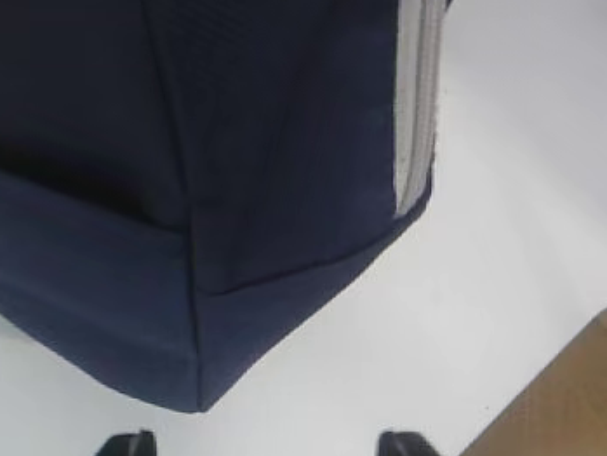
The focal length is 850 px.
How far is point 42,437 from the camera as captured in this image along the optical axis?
319mm

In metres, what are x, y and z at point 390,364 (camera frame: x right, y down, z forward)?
(0.038, 0.060, 0.378)

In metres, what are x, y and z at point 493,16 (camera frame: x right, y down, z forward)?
(0.096, -0.107, 0.451)

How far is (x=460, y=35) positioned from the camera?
0.439 m

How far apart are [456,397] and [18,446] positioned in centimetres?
19.0

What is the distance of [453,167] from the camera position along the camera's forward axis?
16.39 inches

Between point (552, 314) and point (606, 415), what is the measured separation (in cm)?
96.5

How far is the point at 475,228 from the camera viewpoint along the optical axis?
412mm

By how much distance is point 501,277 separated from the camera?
16.13 inches

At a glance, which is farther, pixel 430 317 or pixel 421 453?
pixel 430 317

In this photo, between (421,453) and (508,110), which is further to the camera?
(508,110)

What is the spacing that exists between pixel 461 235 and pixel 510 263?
0.028 metres

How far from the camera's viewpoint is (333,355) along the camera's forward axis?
369mm

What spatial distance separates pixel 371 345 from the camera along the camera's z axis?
1.236 feet

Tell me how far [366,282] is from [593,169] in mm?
145

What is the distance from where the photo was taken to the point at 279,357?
36.1 cm

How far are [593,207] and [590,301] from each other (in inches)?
1.92

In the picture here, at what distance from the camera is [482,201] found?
0.417 meters

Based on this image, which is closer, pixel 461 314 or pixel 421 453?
pixel 421 453

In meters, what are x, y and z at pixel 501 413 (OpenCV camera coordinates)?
(0.091, 0.086, 0.398)

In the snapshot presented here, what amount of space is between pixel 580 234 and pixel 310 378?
16.2 cm
